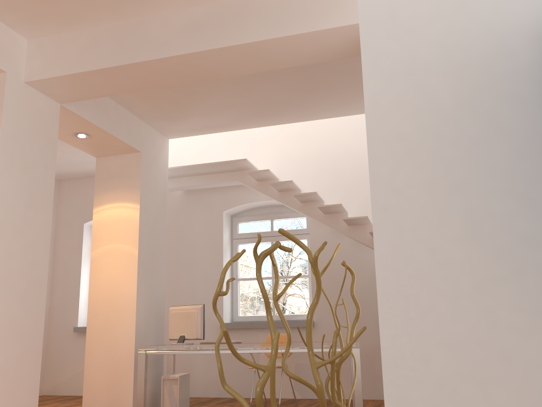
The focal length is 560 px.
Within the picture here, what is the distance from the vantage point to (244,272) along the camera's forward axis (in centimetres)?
1022

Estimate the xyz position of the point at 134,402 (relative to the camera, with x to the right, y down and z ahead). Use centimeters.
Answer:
(-148, 216, 607)

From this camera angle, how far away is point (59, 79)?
4.74m

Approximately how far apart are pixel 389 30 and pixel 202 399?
7.11 metres

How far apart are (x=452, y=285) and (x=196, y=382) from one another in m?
7.29

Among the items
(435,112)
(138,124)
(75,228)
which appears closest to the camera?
(435,112)

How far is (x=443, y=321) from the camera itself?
111 cm

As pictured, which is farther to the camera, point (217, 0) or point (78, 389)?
point (78, 389)

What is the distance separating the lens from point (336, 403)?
1.39 meters

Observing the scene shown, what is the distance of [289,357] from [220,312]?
118 cm

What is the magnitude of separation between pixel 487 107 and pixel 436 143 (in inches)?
5.0

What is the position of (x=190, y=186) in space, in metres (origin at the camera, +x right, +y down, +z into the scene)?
(-1.14, -0.24, 7.88)

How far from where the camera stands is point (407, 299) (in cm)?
113

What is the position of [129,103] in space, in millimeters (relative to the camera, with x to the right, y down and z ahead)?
(-1594, -1128, 6241)

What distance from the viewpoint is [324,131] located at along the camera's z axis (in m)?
8.11

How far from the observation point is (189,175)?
306 inches

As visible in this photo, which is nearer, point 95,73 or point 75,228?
point 95,73

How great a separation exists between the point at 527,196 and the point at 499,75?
0.27m

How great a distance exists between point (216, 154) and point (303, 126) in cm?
140

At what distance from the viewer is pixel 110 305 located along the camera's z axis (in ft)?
20.9

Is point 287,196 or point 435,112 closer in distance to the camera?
point 435,112

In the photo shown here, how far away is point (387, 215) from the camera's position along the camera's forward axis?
1181mm

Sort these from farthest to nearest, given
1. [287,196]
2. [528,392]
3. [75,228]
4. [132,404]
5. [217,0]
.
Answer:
[75,228] > [287,196] > [132,404] > [217,0] > [528,392]
